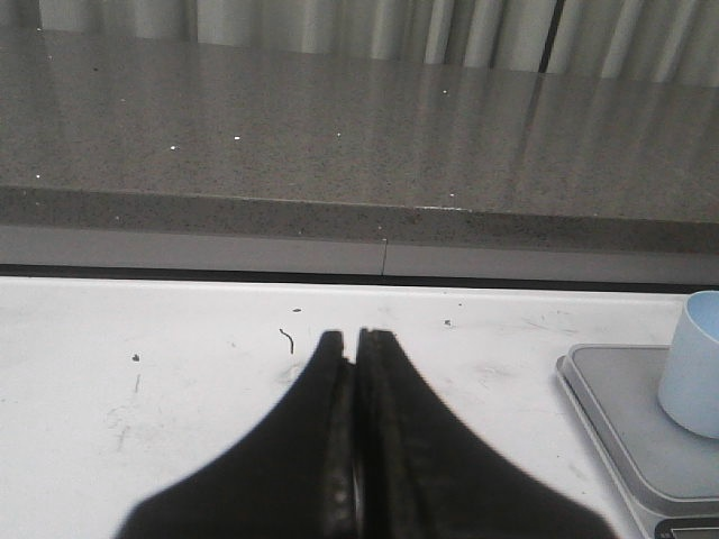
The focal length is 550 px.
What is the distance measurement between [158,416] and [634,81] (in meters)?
1.08

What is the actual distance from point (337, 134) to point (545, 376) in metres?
0.37

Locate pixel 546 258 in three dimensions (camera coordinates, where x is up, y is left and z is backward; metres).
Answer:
(-0.015, -0.196, -0.581)

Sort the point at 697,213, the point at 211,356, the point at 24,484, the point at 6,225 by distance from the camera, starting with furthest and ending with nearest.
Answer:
the point at 697,213 > the point at 6,225 > the point at 211,356 > the point at 24,484

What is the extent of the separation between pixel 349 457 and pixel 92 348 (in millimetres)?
441

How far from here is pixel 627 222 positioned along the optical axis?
0.56m

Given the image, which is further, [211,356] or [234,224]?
[234,224]

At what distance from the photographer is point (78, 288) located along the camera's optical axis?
0.53m

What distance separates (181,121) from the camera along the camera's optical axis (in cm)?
66.4

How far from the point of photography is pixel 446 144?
0.69m

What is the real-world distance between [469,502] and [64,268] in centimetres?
56.5

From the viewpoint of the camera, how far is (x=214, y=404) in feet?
1.38

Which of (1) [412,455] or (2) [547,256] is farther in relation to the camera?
(2) [547,256]

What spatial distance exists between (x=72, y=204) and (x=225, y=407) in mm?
239

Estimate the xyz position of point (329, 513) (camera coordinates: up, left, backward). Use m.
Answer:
(-0.031, 0.004, -0.064)

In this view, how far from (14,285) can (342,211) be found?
315 millimetres

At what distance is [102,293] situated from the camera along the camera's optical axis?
52.3 cm

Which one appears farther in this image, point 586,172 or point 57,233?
point 586,172

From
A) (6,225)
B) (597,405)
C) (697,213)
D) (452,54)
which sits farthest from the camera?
(452,54)

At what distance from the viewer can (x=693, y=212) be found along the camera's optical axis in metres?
0.58

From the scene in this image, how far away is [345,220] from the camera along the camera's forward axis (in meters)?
0.53

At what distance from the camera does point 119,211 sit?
1.669ft

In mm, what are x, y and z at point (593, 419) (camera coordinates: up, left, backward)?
(-128, -170, -406)
